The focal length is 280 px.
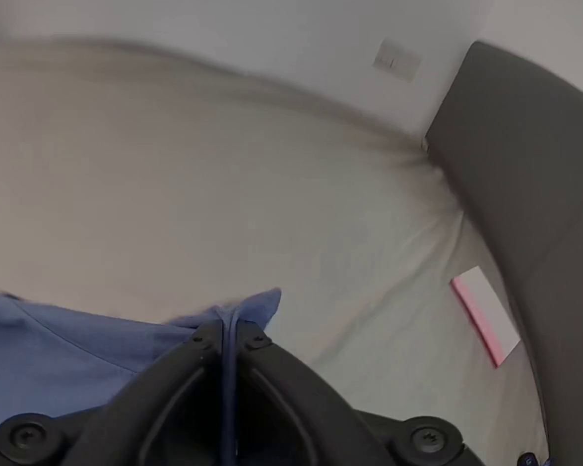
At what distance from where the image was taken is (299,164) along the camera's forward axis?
60.3 cm

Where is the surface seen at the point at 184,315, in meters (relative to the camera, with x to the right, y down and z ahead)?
(-0.121, 0.098, 0.304)

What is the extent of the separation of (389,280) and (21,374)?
52.5 centimetres

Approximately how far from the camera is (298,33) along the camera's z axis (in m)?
0.84

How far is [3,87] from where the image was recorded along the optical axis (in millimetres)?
405

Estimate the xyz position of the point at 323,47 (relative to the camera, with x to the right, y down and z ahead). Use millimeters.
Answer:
(145, -661, 876)

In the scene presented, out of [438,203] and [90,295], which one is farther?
[438,203]

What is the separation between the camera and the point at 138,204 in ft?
1.23

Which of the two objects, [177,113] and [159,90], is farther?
[159,90]

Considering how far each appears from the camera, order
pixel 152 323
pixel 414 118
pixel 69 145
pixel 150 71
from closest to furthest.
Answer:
pixel 152 323 < pixel 69 145 < pixel 150 71 < pixel 414 118

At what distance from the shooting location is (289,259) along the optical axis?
1.376 feet

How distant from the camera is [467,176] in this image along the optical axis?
823mm

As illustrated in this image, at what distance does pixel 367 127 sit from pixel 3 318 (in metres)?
1.07

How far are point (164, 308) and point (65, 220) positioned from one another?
0.20m

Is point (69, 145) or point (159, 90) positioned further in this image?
point (159, 90)

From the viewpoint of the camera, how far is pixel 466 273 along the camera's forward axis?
1.881 ft

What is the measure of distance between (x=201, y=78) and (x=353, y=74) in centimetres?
57.0

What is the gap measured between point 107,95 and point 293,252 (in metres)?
0.59

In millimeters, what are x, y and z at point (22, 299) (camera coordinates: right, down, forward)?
(-302, 89, 216)

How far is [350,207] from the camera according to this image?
1.854 feet

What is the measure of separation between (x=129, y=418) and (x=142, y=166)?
466 mm

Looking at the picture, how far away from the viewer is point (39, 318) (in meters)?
0.20

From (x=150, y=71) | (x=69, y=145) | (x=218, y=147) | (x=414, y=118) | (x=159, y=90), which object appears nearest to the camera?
(x=69, y=145)
